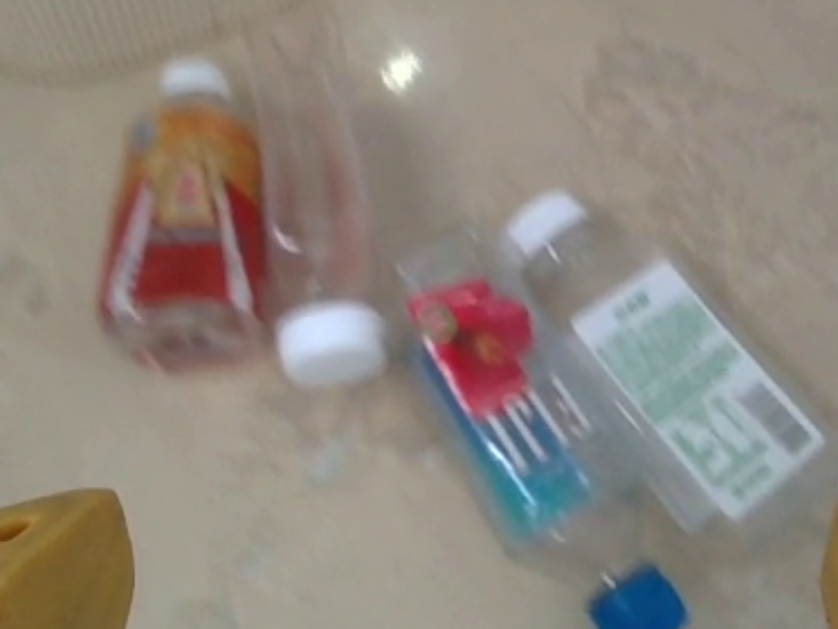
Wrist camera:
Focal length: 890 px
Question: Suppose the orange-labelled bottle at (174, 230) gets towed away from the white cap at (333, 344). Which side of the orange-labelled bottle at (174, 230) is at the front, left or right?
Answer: left

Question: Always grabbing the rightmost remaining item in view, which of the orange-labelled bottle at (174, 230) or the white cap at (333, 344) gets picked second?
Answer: the orange-labelled bottle

